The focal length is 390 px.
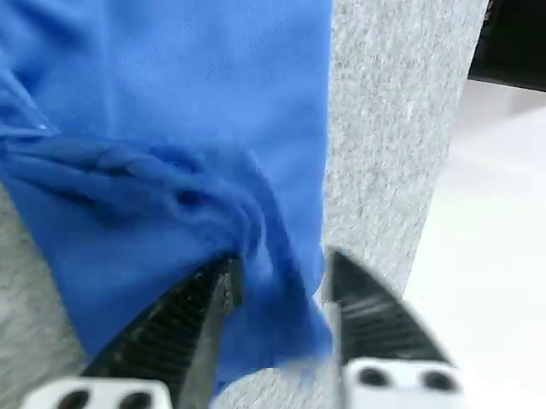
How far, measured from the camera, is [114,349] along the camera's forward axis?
8.2cm

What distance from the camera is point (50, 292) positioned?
5.18 inches

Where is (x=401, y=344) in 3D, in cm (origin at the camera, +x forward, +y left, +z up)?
(8.4, -2.9, -3.1)

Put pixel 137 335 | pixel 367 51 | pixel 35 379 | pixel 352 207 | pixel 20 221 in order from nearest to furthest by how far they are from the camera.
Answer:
pixel 137 335
pixel 20 221
pixel 35 379
pixel 367 51
pixel 352 207

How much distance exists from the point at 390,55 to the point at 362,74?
31mm

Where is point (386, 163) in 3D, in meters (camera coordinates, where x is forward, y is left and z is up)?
(0.289, -0.088, 0.027)

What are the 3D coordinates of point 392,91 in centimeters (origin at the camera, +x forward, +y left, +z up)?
(25.4, -8.2, 7.1)

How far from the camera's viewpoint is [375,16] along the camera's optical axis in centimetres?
20.8

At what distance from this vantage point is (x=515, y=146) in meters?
1.147

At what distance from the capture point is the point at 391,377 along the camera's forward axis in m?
0.074

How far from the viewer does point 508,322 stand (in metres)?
0.788

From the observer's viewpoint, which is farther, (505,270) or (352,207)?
(505,270)

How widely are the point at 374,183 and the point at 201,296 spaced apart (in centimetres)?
21.2

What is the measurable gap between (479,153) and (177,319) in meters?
1.307

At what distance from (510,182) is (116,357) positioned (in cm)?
125.1

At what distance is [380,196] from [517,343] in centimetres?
65.9

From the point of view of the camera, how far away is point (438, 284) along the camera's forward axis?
0.885 metres

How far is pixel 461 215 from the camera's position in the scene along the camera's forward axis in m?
1.052

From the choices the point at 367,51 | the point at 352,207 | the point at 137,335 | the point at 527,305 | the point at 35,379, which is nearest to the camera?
the point at 137,335

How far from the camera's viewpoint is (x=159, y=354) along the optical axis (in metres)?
0.084

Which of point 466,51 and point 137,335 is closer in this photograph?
point 137,335

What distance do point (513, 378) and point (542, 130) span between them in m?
0.746

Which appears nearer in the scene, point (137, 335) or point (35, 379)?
point (137, 335)
